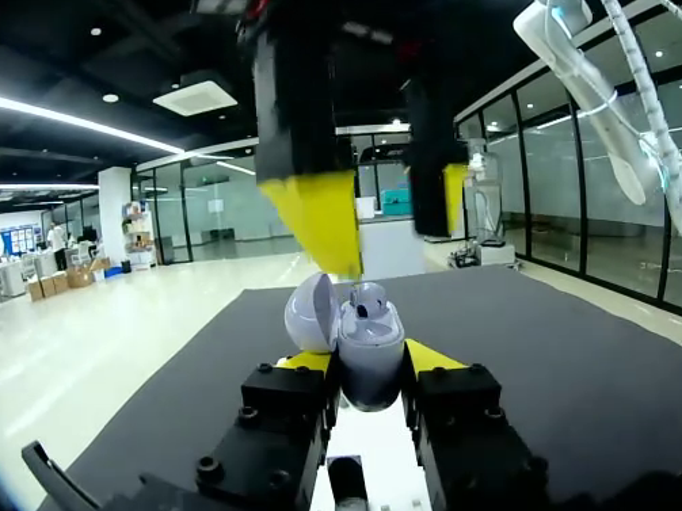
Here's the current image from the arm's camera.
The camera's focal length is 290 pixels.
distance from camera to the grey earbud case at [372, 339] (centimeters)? Around 9.9 centimeters
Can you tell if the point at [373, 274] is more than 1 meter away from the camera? Yep
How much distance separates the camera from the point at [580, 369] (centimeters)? Around 20.4 centimeters
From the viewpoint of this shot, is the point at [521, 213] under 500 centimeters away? Yep
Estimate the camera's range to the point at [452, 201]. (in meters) Around 0.119 meters
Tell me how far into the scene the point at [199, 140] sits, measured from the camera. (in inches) Around 184.7 inches
